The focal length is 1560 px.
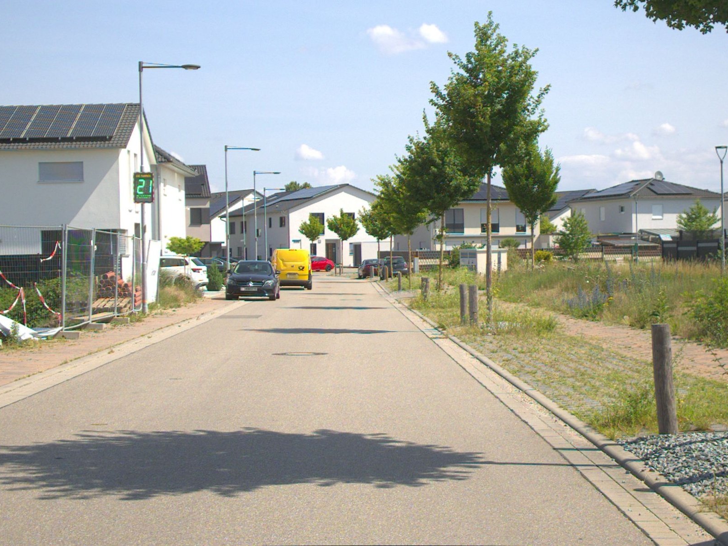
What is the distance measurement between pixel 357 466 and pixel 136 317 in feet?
79.6

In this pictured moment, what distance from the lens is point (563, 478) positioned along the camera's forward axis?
10.2m

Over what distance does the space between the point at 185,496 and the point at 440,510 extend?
158cm

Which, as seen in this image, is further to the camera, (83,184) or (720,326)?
(83,184)

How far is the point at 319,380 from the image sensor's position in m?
18.3

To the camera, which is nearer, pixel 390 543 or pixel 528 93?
pixel 390 543

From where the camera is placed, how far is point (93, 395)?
16224mm

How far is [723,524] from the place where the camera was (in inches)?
327

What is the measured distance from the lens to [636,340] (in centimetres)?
2468

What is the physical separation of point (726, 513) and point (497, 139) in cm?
2226

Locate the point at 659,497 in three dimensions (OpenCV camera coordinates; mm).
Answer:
(1798, 1358, 9452)

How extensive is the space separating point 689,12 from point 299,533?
15.0ft

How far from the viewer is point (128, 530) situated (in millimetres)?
8366

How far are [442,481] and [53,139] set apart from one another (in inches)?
1942

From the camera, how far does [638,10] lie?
35.1 ft

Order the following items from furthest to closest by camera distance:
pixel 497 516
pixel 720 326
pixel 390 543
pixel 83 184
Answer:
1. pixel 83 184
2. pixel 720 326
3. pixel 497 516
4. pixel 390 543

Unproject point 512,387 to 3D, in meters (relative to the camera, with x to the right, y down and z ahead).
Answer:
(1.64, 1.26, 17.21)

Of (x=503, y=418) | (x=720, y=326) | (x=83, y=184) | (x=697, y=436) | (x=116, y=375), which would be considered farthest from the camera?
(x=83, y=184)

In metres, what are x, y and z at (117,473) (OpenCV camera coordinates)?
(-1.64, 1.32, 10.37)

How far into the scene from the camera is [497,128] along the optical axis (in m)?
30.0

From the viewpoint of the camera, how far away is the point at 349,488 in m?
9.81

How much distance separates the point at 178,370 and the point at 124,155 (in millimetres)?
38344
